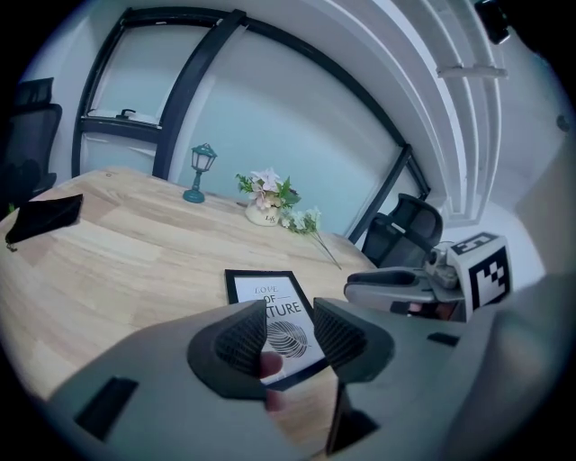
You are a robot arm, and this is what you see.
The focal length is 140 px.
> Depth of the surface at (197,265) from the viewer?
21.4 cm.
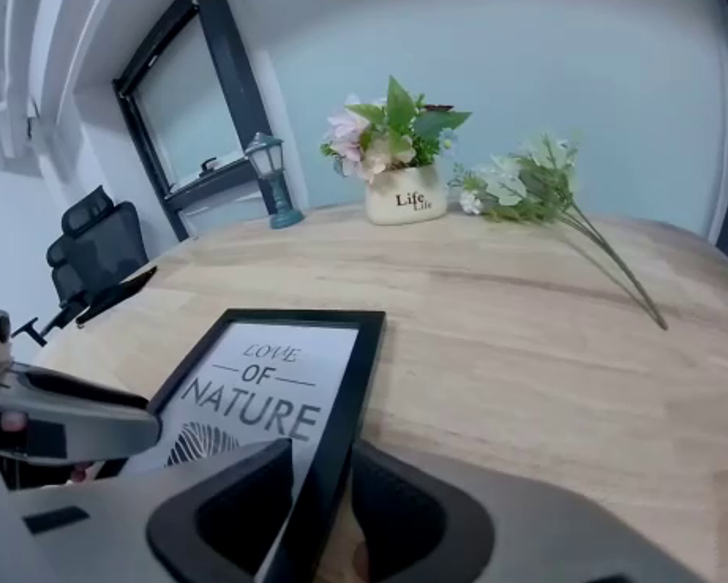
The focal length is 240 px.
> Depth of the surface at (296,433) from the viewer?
11.2 cm.
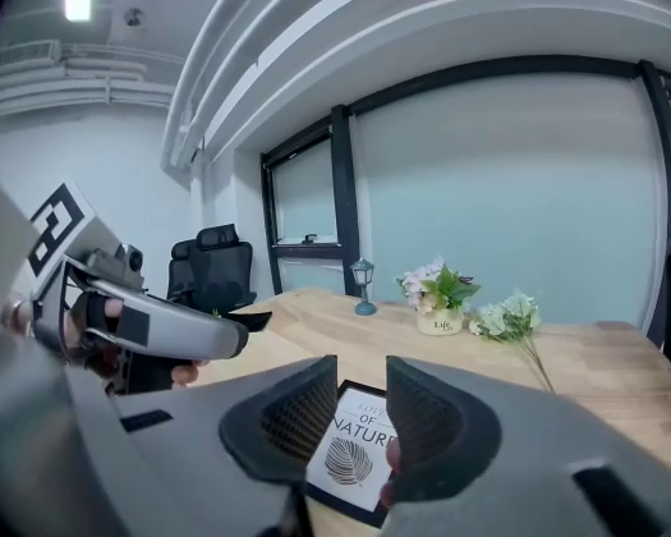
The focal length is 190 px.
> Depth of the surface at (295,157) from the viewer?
137.6 cm.
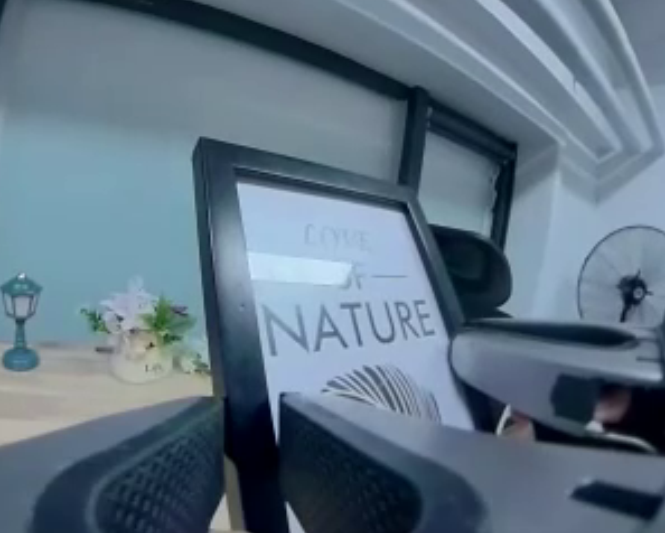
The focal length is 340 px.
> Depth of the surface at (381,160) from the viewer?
146.0 cm.
